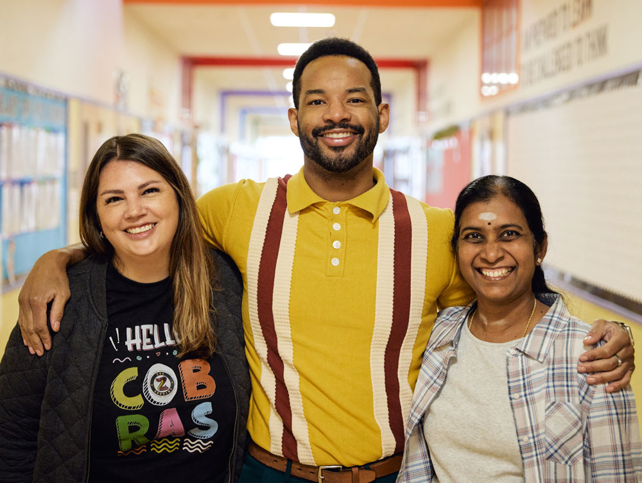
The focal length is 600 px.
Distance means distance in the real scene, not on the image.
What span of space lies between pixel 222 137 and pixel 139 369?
13442 mm

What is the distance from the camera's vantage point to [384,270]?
1.77 m

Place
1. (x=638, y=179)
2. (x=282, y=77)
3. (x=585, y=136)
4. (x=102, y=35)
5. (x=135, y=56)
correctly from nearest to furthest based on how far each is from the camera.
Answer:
1. (x=638, y=179)
2. (x=585, y=136)
3. (x=102, y=35)
4. (x=135, y=56)
5. (x=282, y=77)

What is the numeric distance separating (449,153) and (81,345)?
738 centimetres

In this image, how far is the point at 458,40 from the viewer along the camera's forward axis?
8.41 metres

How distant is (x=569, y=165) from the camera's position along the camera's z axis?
435 centimetres

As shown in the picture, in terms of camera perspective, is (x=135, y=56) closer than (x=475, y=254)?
No

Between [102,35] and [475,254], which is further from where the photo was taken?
[102,35]

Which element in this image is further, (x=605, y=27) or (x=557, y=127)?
(x=557, y=127)

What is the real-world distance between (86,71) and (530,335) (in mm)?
5559

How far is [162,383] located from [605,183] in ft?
10.1

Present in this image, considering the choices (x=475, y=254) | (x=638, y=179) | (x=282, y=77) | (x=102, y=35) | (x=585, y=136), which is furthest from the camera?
(x=282, y=77)

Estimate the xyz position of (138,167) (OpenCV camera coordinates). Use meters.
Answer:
(-0.54, -0.22, 1.76)

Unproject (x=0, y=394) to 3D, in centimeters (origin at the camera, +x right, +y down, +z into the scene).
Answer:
(-89, 42, 165)

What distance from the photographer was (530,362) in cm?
156

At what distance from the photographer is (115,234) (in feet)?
5.73

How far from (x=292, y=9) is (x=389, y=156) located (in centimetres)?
604

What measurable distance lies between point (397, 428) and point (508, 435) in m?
0.33

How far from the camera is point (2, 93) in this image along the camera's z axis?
4.01 meters

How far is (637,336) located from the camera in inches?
128

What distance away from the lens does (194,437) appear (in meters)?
1.74

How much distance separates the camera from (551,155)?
4738 mm

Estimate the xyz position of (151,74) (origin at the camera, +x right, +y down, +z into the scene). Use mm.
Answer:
(-2474, -2432, 8719)
